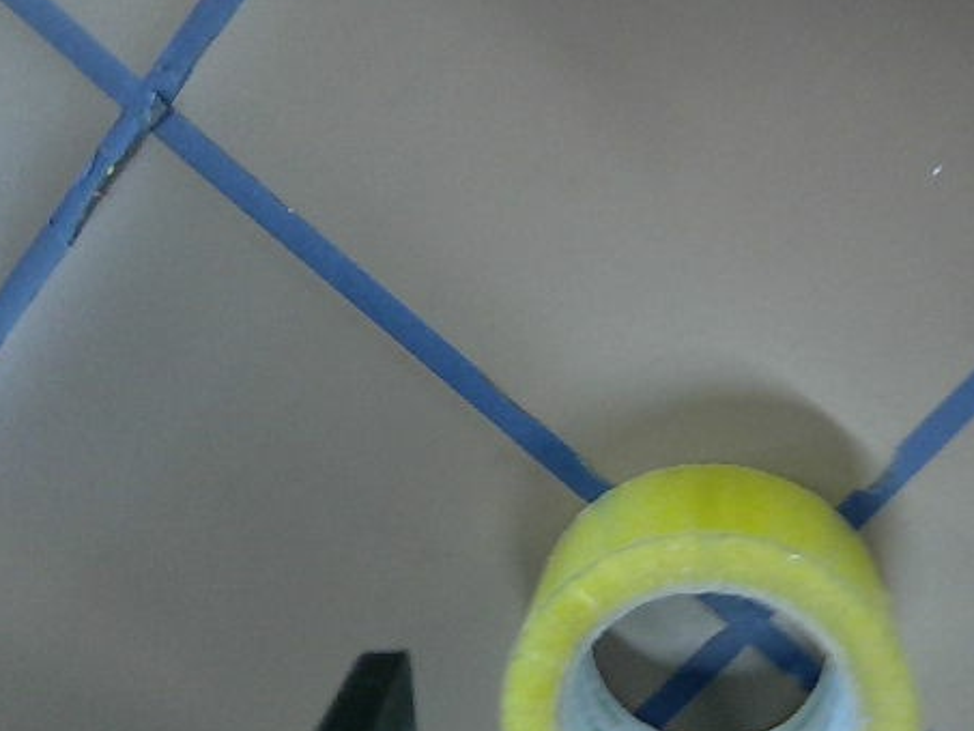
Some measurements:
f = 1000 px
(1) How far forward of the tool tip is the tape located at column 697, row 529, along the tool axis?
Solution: 10.1 centimeters in the pointing direction.
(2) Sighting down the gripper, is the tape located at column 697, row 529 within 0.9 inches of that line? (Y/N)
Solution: Y
